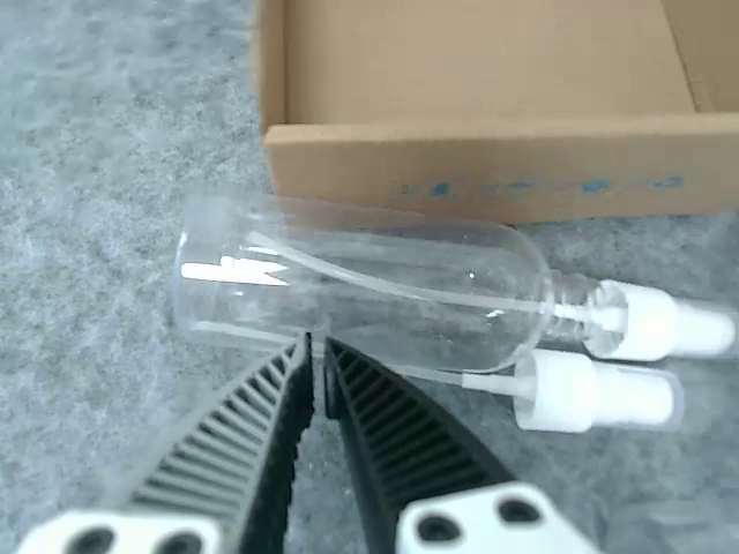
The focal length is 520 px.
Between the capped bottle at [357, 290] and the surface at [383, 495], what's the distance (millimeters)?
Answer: Around 71 mm.
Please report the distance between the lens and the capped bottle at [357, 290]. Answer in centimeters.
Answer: Roughly 14.6 cm from the viewpoint.
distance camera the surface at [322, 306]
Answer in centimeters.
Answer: Roughly 14.7 cm from the viewpoint.
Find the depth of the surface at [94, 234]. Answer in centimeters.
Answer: Looks like 17.1 cm.
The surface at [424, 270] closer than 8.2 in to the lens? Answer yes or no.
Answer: yes
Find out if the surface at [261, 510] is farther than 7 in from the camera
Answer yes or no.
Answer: no
